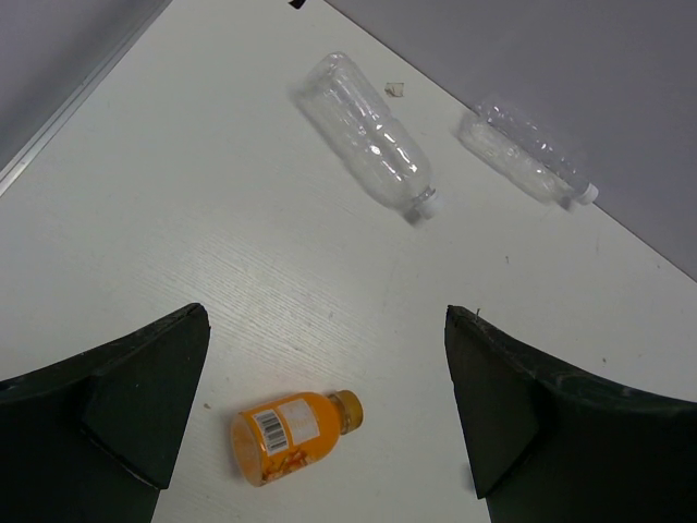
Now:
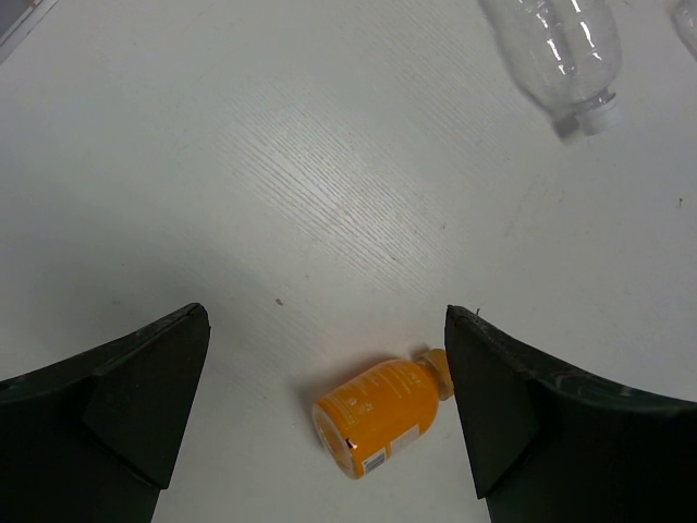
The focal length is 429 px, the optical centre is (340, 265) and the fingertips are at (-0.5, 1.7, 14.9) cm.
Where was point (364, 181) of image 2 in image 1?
[260, 293]
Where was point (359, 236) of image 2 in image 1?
[265, 337]
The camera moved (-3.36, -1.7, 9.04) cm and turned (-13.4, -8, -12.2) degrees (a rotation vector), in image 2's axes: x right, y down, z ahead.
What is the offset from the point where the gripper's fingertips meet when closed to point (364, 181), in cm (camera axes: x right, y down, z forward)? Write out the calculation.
Match in image 1: (260, 293)
Lens distortion: small
Without the rotation = (260, 293) rotated by (13.4, 8, 12.2) degrees = (326, 182)
Parallax in x = 326 - 364 = -38 px
Pixels from centre = 326 - 340 = -14 px
Depth = (focal length * move right - pixels from centre * move ahead) / parallax = (429 * (-3.36) - (-14) * 9.04) / (-38) = (-1441.44 - (-126.56)) / (-38) = -1314.88 / (-38) = 34.6 cm
Right of the camera = (x - centre x) * depth / focal length = (364 - 340) * 34.6 / 429 = 1.9 cm
Down from the camera = (y - centre y) * depth / focal length = (181 - 265) * 34.6 / 429 = -6.8 cm
Offset = (right, down, depth) - fingertips = (1.9, -6.8, 34.6) - (-0.5, 1.7, 14.9) = (2.4, -8.5, 19.7) cm
Between the fingers? no
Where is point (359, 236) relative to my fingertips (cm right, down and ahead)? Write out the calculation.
Match in image 1: (265, 337)
Lens distortion: small
Without the rotation = (265, 337) rotated by (13.4, 8, 12.2) degrees = (323, 225)
Parallax in x = 323 - 359 = -36 px
Pixels from centre = 323 - 340 = -17 px
Depth = (focal length * move right - pixels from centre * move ahead) / parallax = (429 * (-3.36) - (-17) * 9.04) / (-36) = (-1441.44 - (-153.68)) / (-36) = -1287.76 / (-36) = 35.8 cm
Right of the camera = (x - centre x) * depth / focal length = (359 - 340) * 35.8 / 429 = 1.6 cm
Down from the camera = (y - centre y) * depth / focal length = (236 - 265) * 35.8 / 429 = -2.4 cm
Offset = (right, down, depth) - fingertips = (1.6, -2.4, 35.8) - (-0.5, 1.7, 14.9) = (2.1, -4.1, 20.9) cm
Between the fingers? no
